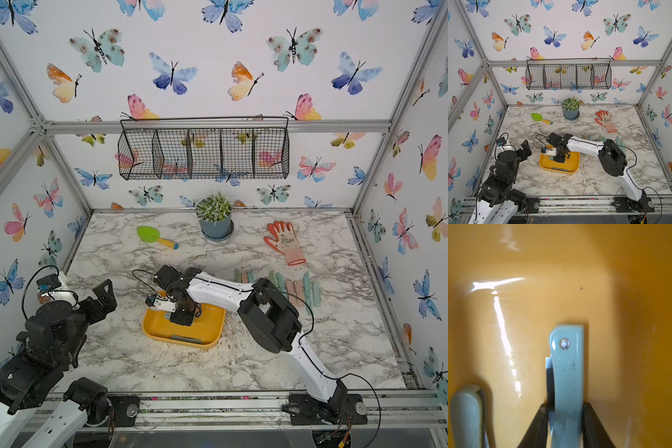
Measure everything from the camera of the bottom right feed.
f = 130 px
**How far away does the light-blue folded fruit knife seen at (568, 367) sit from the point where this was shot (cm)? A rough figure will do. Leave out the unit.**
8

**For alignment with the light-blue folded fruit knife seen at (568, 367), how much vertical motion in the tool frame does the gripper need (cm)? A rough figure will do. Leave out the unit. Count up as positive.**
4

